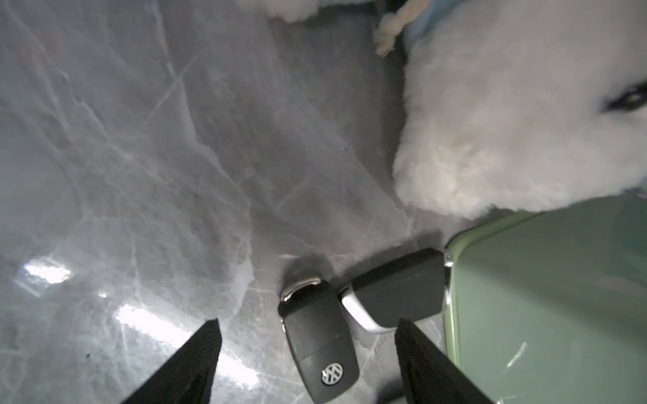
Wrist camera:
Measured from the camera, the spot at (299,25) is 4.3 inches away.
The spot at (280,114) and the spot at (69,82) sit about 3.2 inches from each other.
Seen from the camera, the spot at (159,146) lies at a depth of 3.9 inches.
